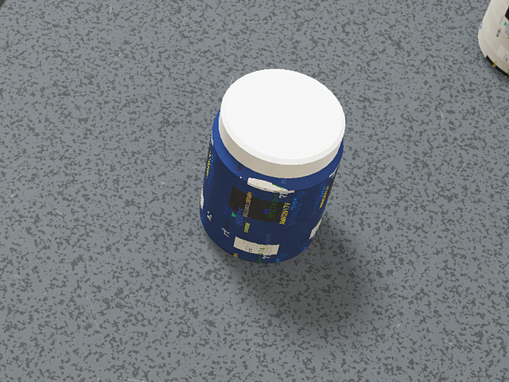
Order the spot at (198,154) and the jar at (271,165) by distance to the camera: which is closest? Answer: The jar at (271,165), I think.
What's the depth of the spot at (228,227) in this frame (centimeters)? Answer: Its depth is about 56.9 cm.
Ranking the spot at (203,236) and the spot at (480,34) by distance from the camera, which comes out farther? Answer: The spot at (480,34) is further away.
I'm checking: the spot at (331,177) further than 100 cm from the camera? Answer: No.
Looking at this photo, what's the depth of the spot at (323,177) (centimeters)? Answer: About 54.0 cm from the camera.
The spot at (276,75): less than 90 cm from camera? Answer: Yes.
